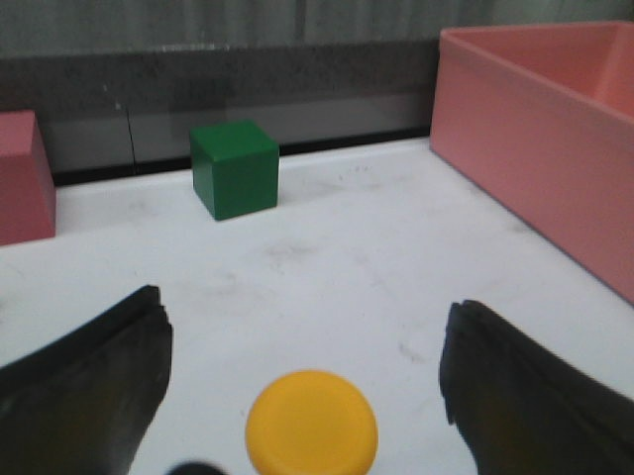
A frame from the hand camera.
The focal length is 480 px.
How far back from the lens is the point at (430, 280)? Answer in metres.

Depth: 0.310 metres.

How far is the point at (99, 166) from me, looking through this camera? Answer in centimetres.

It's roughly 38.1 centimetres from the lens.

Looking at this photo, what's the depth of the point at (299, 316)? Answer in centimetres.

About 27.5 centimetres.

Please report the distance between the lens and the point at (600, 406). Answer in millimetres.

Approximately 69 millimetres.

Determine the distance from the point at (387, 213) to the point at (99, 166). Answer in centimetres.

Roughly 22.6 centimetres.

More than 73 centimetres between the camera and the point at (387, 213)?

No

